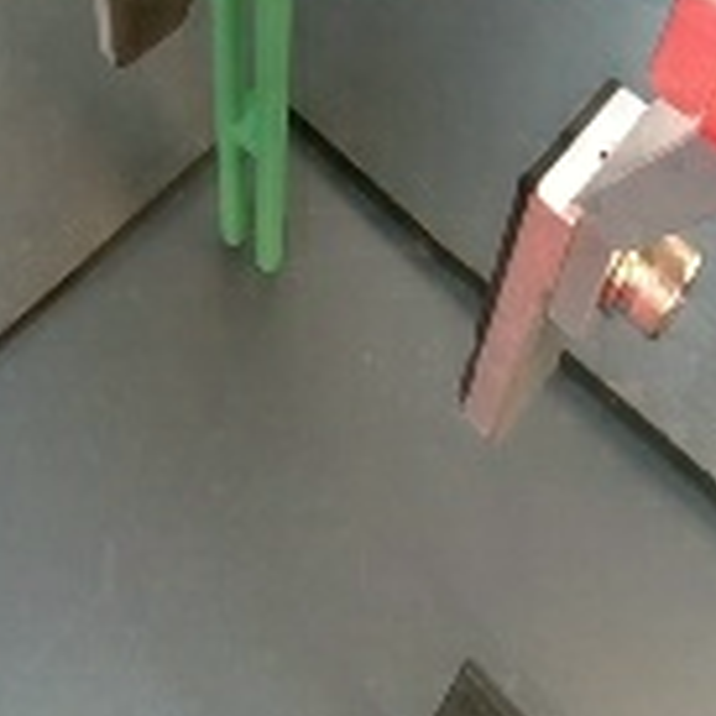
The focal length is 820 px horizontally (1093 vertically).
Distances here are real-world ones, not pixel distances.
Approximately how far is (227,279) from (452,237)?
0.328 feet

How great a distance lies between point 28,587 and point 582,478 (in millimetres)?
215

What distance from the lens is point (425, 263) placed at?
1.236 feet

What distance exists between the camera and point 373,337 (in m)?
0.356

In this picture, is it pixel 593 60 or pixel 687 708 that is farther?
pixel 593 60

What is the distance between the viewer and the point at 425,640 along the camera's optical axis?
0.980 feet

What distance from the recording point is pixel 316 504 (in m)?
0.318

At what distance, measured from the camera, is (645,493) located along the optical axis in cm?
33.5

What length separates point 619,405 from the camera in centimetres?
34.6

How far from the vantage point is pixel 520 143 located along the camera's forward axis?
35.7 centimetres

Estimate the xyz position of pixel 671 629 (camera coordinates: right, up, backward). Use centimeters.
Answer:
(11.1, -7.3, -31.1)

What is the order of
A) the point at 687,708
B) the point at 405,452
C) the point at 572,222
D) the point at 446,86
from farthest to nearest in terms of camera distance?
the point at 446,86
the point at 405,452
the point at 687,708
the point at 572,222

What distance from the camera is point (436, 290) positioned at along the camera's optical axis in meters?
0.370

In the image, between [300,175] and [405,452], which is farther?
[300,175]

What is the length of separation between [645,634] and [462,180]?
15.5 cm

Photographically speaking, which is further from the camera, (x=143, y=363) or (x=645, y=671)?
(x=143, y=363)

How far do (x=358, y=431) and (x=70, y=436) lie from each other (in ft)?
0.381

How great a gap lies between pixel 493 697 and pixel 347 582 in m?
0.069

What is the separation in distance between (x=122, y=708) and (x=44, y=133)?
0.182 meters

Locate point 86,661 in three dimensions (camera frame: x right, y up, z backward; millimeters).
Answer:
(-96, -81, -280)

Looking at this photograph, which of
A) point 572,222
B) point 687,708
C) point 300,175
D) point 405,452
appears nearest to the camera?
point 572,222

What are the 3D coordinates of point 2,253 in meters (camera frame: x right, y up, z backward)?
(-0.149, 0.033, -0.328)

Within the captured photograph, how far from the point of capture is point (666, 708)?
0.975ft
